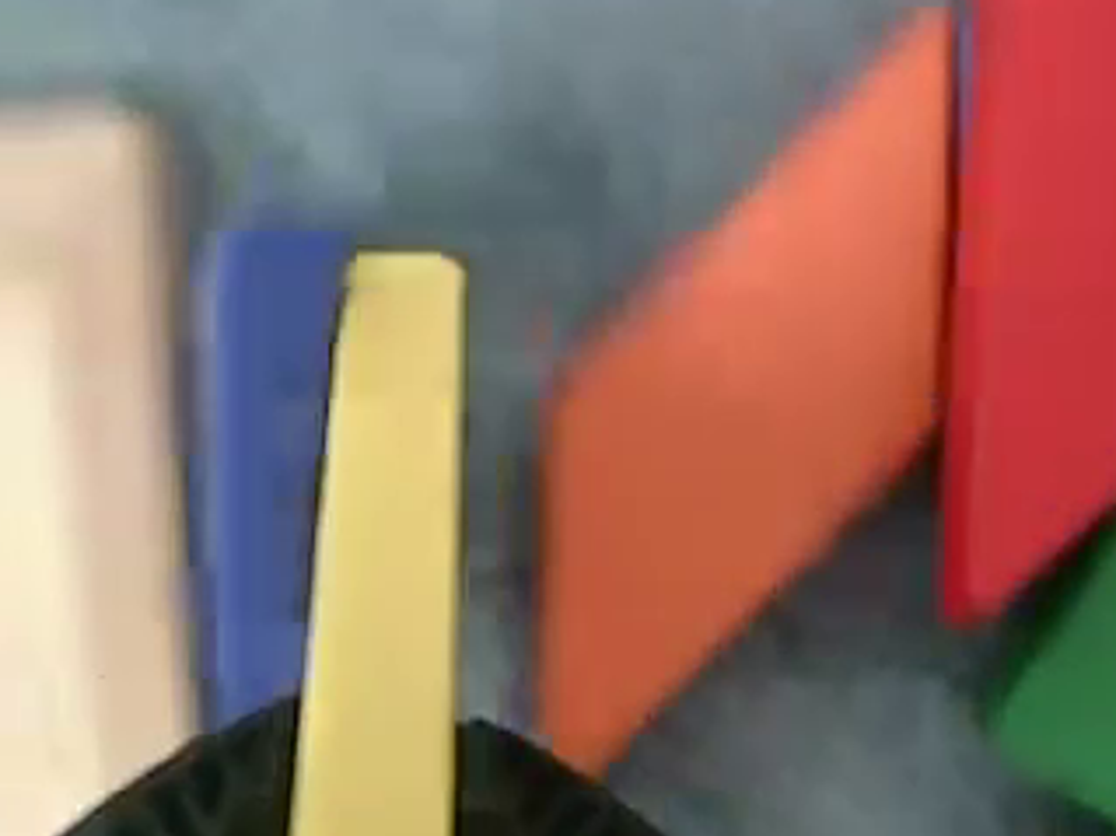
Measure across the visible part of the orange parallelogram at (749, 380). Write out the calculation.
Real span ≈ 2.8 cm
Endpoints: (649, 280), (872, 503)
Span in pixels = √((872 - 649)² + (503 - 280)²) = 315 px
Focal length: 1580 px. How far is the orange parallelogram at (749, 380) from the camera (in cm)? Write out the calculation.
Distance from the camera = focal length · real span / span in pixels = 1580 · 2.8 / 315 = 14.0 cm
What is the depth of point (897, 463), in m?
0.140
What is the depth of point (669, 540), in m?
0.142
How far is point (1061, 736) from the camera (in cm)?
14.1
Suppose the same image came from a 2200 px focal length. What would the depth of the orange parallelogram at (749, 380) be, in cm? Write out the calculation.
Distance from the camera = focal length · real span / span in pixels = 2200 · 2.8 / 315 = 19.6 cm
